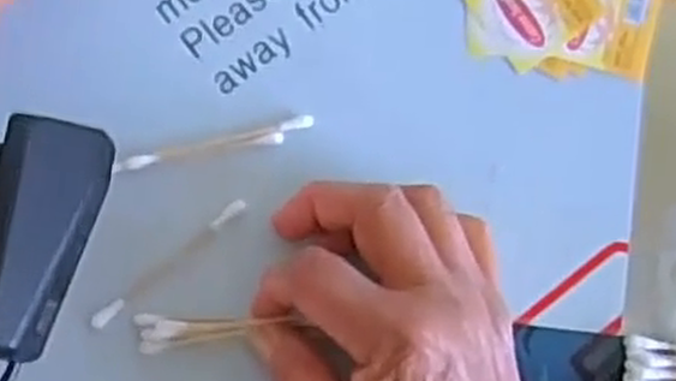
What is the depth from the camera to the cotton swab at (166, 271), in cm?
36.7
